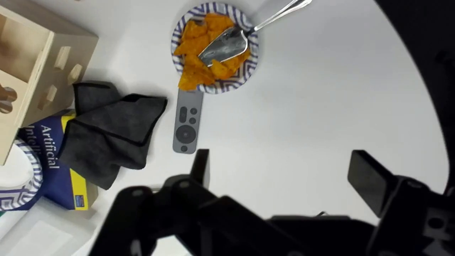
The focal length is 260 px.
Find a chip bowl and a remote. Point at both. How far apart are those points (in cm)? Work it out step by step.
Chip bowl: at (195, 46), depth ≈ 43.9 cm
Remote: at (186, 123), depth ≈ 51.5 cm
Offset in the image plane ≈ 13.0 cm
Depth offset = 51.5 - 43.9 = 7.6 cm
Straight-line distance = √(offset in the image plane² + depth offset²) = √(13.0² + 7.6²) = 15.1 cm
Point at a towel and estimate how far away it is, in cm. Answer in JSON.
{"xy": [110, 132], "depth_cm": 45.6}
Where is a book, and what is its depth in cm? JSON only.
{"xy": [49, 160], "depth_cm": 47.2}
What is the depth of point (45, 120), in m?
0.445
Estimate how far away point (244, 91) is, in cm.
51.0
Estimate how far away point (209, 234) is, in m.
0.097
